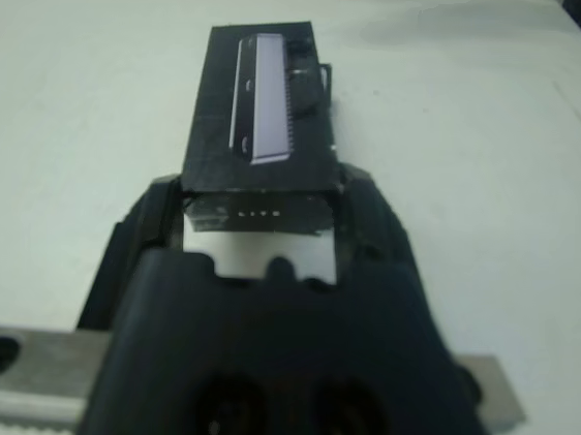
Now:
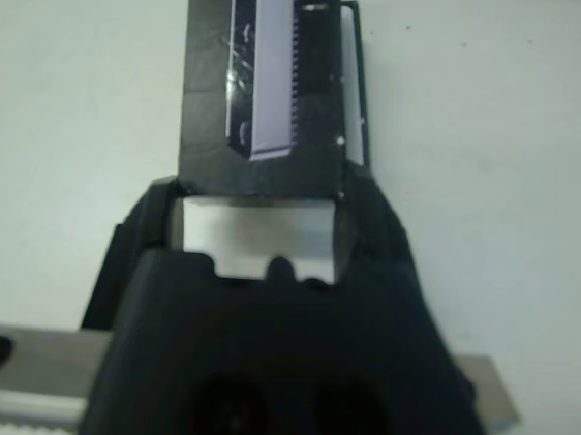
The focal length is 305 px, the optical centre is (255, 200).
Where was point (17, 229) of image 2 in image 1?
[11, 225]
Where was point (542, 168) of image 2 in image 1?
[499, 220]
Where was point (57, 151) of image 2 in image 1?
[65, 165]
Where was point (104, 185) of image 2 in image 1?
[99, 196]
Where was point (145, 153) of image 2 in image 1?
[141, 174]
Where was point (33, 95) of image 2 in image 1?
[57, 120]
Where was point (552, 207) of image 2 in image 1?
[509, 255]
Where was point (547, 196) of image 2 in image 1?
[504, 245]
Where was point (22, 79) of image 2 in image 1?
[51, 106]
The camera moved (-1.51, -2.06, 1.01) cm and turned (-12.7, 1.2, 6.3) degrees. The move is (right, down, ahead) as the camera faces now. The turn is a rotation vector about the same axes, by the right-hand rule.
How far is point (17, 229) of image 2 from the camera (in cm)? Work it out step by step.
In image 1: (11, 225)
Lens distortion: small
Corrected for the turn = (11, 225) rotated by (12.7, -1.2, -6.3) degrees = (2, 185)
Disparity in y = 185 - 229 = -44 px
Pixels from centre = 185 - 200 = -15 px
Depth = (focal length * move down - pixels from centre * move ahead) / disparity = (305 * (-2.06) - (-15) * 1.01) / (-44) = (-628.3 - (-15.15)) / (-44) = -613.15 / (-44) = 13.9 cm
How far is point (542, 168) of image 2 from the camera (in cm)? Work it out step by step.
In image 1: (499, 220)
Lens distortion: small
Corrected for the turn = (499, 220) rotated by (12.7, -1.2, -6.3) degrees = (490, 125)
Disparity in x = 490 - 542 = -52 px
Pixels from centre = 490 - 255 = 235 px
Depth = (focal length * move right - pixels from centre * move ahead) / disparity = (305 * (-1.51) - 235 * 1.01) / (-52) = (-460.55 - 237.35) / (-52) = -697.9 / (-52) = 13.4 cm
